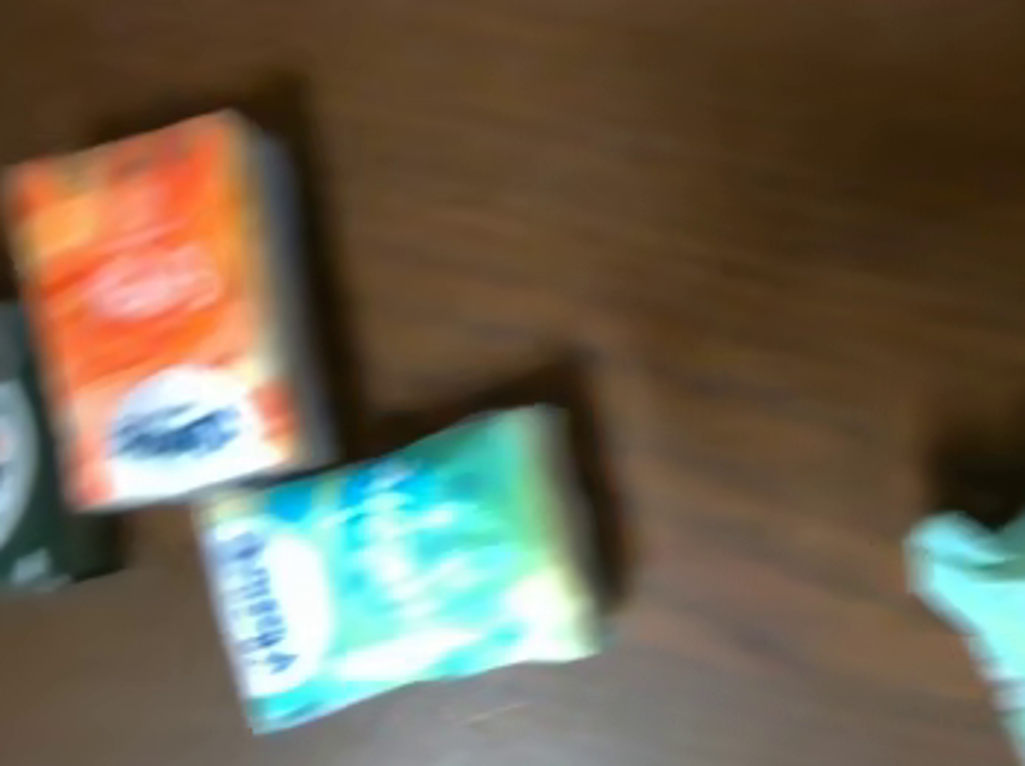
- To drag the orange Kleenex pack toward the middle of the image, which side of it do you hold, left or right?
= right
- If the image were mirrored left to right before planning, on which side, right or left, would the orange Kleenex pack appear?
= right
